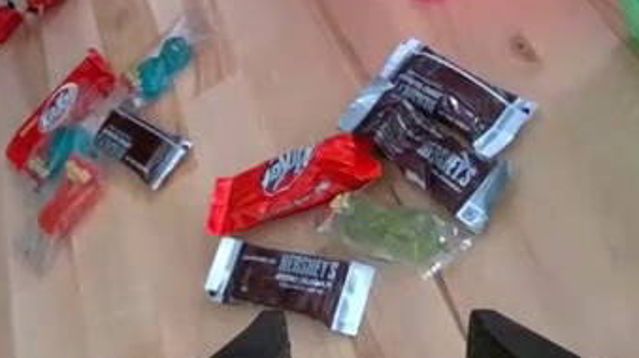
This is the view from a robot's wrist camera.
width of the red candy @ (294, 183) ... 3 cm
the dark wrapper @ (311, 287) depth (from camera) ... 27 cm
